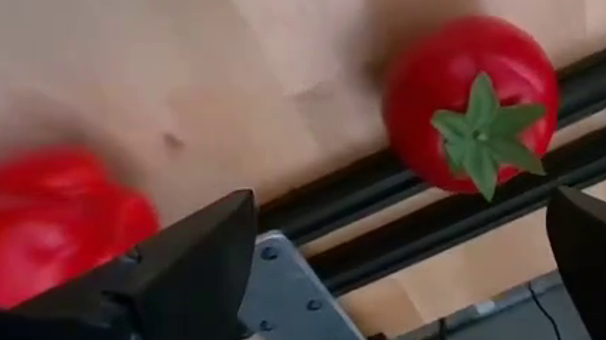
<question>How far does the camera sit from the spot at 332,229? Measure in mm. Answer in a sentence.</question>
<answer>Measured from the camera, the spot at 332,229 is 251 millimeters away.</answer>
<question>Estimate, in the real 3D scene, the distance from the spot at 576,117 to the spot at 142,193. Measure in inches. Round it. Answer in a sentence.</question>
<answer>As the crow flies, the spot at 576,117 to the spot at 142,193 is 9 inches.</answer>
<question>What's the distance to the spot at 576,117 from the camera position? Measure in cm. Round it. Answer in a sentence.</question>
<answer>The distance between the lens and the spot at 576,117 is 23 centimeters.</answer>
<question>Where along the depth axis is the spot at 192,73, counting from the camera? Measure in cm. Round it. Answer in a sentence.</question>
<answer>The camera sees the spot at 192,73 at a depth of 21 centimeters.</answer>
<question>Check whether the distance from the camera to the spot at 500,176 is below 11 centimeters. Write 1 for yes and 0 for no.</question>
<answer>0</answer>
